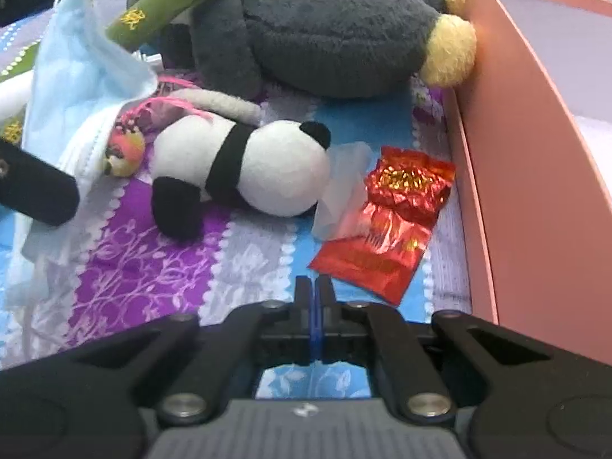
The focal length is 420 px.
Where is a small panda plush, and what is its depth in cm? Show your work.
Pixel: (271, 168)
Edge pixels: (152, 179), (329, 174)
Size in the image = √((329 − 152)² + (179 − 174)²) = 177 px
Real size ≈ 10.3 cm
Distance = focal length × real size / size in the image = 420 × 10.3 / 177 = 24.4 cm
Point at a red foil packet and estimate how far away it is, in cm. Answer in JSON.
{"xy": [408, 185], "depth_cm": 24.9}
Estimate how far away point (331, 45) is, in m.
0.249
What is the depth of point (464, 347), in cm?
7.3
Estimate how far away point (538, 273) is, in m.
0.141
